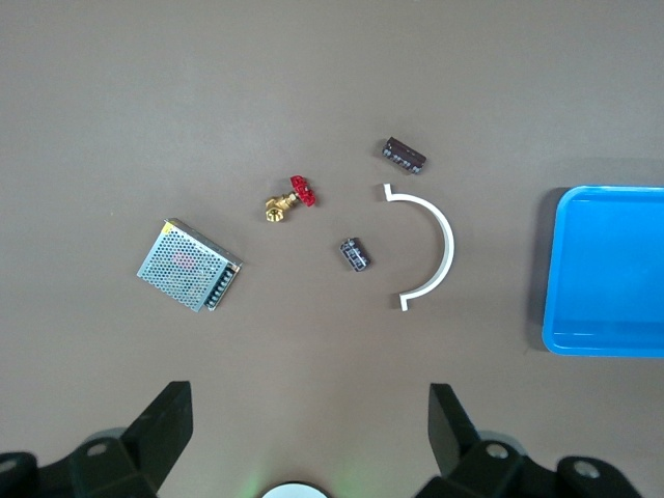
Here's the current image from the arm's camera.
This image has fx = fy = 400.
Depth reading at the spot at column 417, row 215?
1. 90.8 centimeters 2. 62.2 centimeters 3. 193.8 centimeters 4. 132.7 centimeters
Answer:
2.
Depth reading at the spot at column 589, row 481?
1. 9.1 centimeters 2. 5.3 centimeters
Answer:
1.
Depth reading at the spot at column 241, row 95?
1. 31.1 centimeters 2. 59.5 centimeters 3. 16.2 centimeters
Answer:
2.
